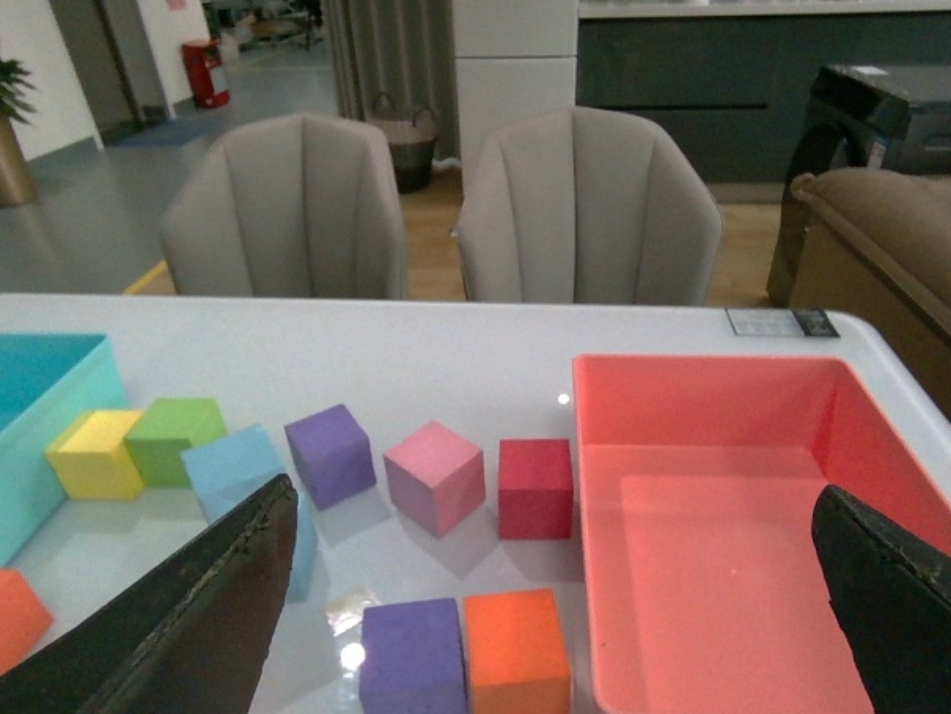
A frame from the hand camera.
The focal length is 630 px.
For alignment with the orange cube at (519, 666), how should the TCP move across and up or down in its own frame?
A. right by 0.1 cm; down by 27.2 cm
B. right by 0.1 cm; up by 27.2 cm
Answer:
A
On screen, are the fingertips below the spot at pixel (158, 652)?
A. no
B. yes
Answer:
A
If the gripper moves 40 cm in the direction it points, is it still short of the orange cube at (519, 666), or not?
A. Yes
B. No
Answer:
B
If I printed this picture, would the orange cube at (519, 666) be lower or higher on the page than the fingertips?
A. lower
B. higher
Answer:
A
